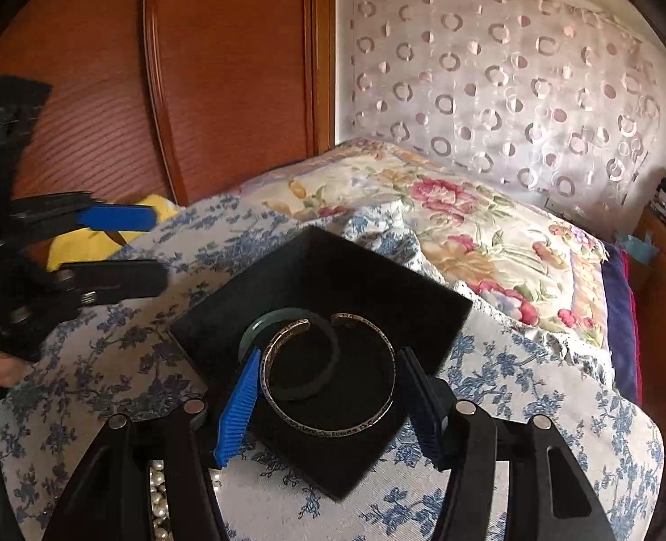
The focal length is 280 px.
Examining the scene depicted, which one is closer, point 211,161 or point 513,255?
point 513,255

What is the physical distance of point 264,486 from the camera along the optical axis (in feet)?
0.383

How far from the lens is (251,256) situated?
26.6 centimetres

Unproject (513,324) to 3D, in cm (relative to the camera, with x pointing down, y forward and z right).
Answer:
(11.5, 50.8, 40.0)

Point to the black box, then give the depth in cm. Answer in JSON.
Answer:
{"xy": [224, 314], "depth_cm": 16.4}

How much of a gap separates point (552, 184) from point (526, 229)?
990 millimetres

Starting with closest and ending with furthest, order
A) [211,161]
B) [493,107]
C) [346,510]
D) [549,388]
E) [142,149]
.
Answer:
[346,510] → [549,388] → [142,149] → [211,161] → [493,107]

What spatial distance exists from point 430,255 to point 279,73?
3.029 ft

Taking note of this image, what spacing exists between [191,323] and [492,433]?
0.510 feet

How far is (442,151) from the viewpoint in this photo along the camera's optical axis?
1.738 metres

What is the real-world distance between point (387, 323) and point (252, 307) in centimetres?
9.4

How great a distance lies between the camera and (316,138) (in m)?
1.267

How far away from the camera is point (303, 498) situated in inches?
4.44

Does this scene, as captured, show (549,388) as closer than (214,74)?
Yes

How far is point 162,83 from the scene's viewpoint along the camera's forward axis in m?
0.562

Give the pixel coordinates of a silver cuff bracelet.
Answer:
(329, 385)

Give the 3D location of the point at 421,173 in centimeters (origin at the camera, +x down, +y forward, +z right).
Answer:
(-42.7, 111.5, 38.9)

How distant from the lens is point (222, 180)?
0.944 m

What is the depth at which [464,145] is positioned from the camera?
1.610 meters
